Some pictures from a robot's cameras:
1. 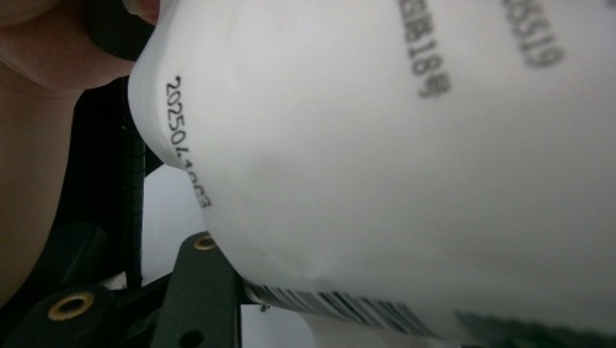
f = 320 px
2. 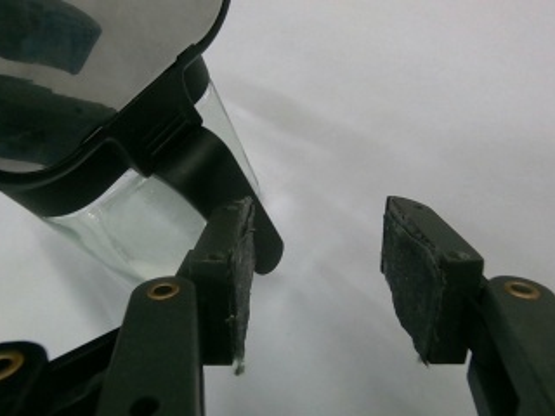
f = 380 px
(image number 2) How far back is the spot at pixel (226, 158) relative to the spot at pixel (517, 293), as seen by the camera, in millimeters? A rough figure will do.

34

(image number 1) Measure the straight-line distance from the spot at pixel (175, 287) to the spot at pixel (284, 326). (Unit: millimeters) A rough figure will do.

101

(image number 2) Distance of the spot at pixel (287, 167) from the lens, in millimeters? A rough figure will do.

185

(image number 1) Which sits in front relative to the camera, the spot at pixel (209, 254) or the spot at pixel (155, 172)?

spot at pixel (209, 254)

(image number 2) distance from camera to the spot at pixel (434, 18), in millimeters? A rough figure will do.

223

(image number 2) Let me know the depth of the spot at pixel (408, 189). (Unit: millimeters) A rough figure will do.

162

